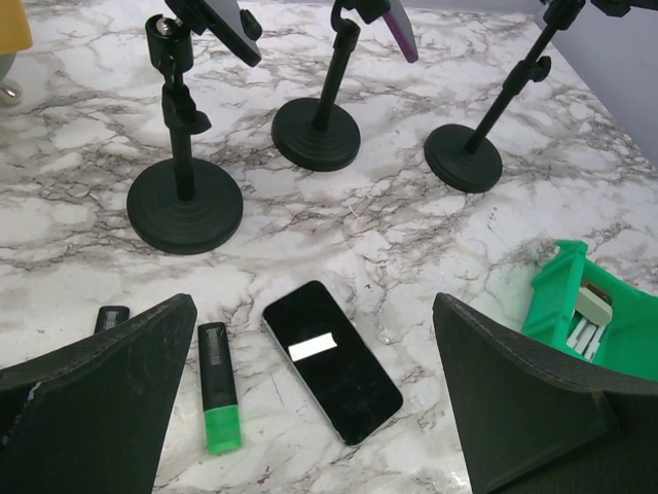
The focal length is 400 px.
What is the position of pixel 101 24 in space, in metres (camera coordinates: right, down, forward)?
(-0.299, -0.294, 0.515)

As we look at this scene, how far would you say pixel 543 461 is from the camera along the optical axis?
0.073 m

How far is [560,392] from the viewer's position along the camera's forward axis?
6.7cm

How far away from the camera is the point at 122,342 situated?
0.322 ft

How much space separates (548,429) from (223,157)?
0.444 meters

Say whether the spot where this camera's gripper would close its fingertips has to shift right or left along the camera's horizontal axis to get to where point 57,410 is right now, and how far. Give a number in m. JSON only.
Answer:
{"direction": "left", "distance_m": 0.045}

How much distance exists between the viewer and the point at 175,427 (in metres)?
0.319

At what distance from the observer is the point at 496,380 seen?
0.304 ft

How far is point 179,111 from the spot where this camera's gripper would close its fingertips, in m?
0.209

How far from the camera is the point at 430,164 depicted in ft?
1.751

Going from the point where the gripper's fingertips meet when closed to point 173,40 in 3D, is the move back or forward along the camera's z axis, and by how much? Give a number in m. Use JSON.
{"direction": "forward", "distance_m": 0.100}

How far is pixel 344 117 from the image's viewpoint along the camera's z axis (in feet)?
1.703

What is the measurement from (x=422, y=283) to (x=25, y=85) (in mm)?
490

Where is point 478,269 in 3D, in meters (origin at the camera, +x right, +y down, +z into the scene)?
(0.172, 0.020, 0.474)

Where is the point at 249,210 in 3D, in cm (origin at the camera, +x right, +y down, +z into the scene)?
(-9.0, -4.5, 43.4)

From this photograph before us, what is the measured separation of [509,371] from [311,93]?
52.8 centimetres

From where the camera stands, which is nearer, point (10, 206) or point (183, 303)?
point (183, 303)

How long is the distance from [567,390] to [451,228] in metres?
0.446

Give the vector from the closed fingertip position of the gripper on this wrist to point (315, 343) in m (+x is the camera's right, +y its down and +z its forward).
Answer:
(-0.009, 0.065, 0.223)

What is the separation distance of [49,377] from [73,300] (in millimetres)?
322

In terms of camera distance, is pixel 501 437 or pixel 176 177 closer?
pixel 501 437

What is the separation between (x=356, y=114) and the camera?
551mm

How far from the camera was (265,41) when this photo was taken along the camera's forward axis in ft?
1.904

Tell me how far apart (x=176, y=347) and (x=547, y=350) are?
108 mm

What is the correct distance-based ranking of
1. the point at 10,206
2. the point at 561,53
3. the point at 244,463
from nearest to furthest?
the point at 244,463, the point at 10,206, the point at 561,53

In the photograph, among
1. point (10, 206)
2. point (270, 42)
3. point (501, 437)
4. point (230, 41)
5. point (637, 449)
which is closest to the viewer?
point (637, 449)

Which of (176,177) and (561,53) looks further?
(561,53)
